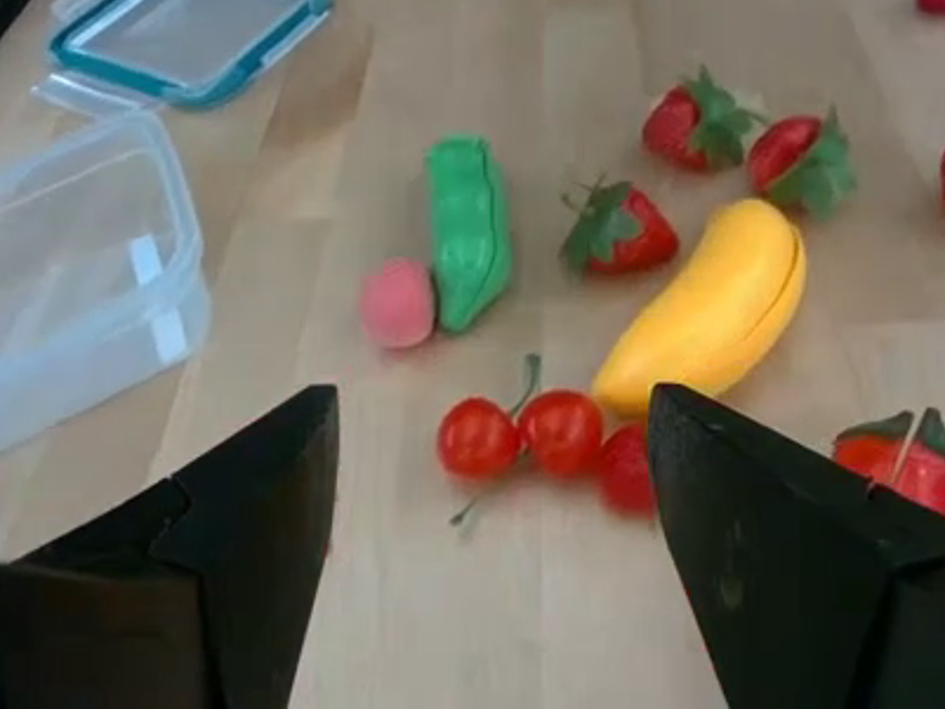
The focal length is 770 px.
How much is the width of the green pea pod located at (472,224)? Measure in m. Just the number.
0.027
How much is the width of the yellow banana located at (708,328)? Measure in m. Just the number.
0.035
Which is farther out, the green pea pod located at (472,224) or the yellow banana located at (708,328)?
green pea pod
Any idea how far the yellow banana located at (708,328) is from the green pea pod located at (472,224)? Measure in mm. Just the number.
92
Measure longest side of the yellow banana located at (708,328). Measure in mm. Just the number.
81
